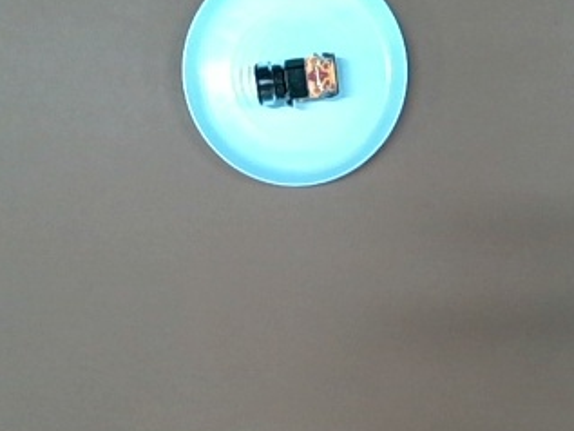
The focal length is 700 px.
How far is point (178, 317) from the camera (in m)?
0.635
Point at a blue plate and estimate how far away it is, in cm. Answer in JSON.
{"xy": [283, 8], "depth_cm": 58.2}
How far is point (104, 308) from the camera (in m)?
0.634
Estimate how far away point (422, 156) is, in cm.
61.0
